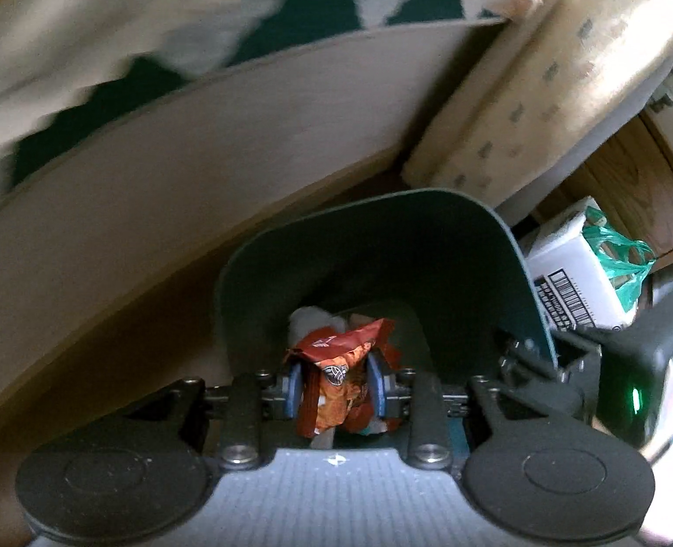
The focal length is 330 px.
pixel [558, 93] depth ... 0.286 metres.
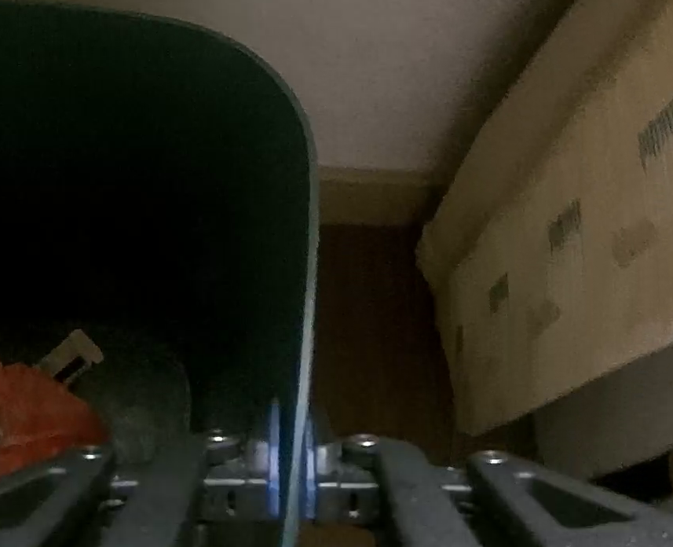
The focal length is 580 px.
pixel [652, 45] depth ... 0.219 metres.
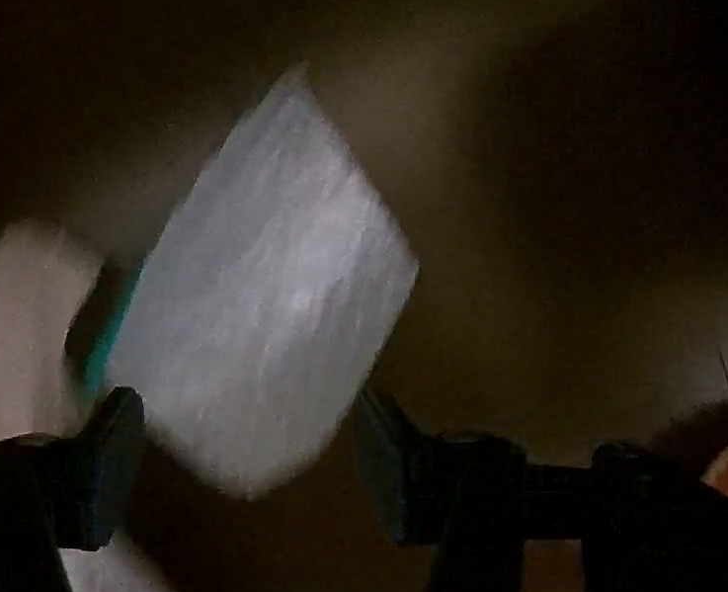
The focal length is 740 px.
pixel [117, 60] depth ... 0.190 metres.
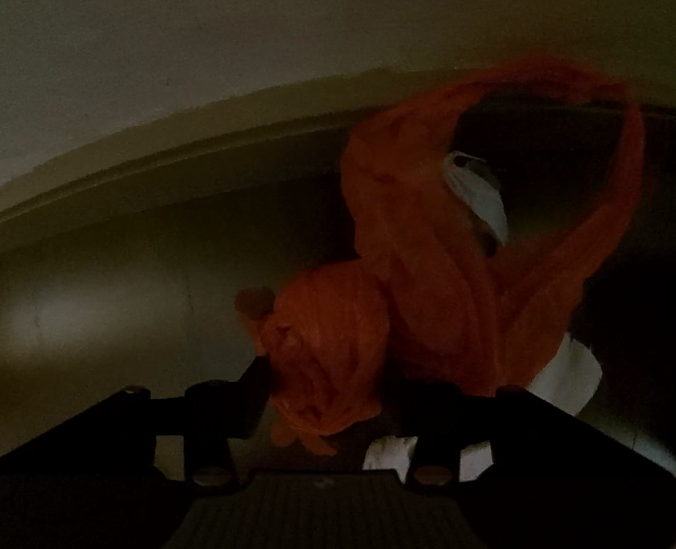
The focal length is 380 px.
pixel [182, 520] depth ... 0.046 metres.
